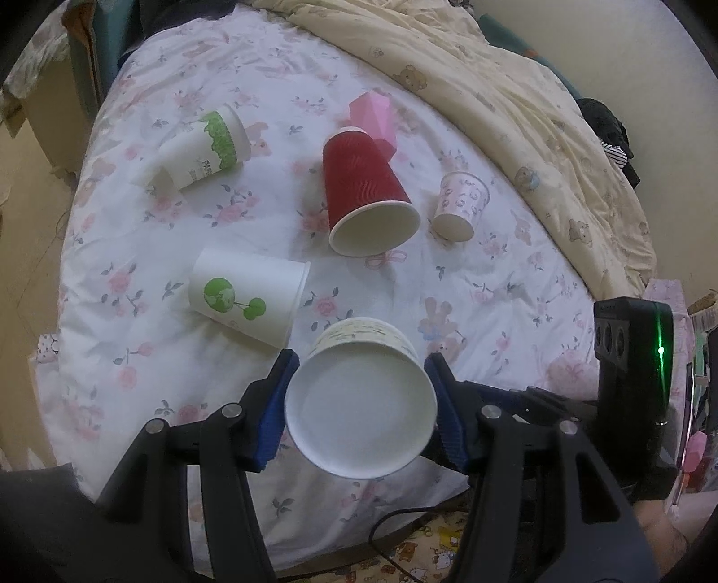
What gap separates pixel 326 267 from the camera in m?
0.27

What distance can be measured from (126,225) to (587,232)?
706mm

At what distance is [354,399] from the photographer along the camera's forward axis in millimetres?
83

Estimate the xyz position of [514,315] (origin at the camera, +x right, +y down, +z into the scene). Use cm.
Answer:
(21.1, 3.8, 33.7)

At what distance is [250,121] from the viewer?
0.948 feet

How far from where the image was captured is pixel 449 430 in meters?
0.08

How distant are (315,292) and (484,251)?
245 mm

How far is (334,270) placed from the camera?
0.891 feet

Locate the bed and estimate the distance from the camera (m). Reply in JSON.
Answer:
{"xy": [471, 287], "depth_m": 0.327}

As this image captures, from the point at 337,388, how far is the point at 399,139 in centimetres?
40.5

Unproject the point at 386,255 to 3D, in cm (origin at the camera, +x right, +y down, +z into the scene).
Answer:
(2.7, -3.5, 29.7)

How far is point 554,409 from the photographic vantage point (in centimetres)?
14.0

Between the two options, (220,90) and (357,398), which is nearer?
(357,398)

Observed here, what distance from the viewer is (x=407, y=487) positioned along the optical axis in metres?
0.20

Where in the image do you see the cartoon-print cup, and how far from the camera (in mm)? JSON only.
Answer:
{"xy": [361, 399], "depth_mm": 83}

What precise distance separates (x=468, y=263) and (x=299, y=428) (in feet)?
1.04

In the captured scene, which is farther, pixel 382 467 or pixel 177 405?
pixel 177 405

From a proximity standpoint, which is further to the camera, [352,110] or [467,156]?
[467,156]

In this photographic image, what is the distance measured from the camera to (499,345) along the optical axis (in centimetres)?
30.7
